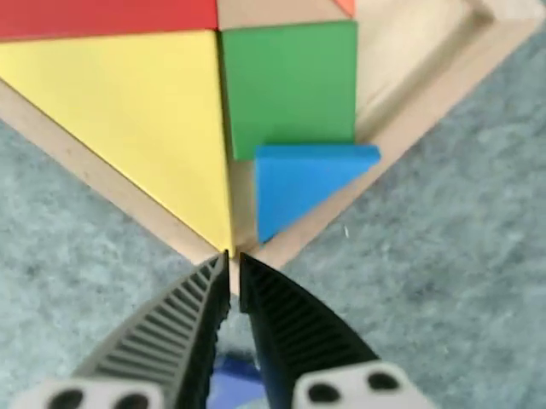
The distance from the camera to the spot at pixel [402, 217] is one hundred thirty-three millimetres.
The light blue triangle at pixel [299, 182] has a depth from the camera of one hundred sixteen millimetres.
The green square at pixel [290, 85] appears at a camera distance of one hundred nine millimetres.
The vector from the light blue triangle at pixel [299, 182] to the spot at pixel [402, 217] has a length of forty-two millimetres.
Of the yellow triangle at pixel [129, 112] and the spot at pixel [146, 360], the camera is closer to the spot at pixel [146, 360].
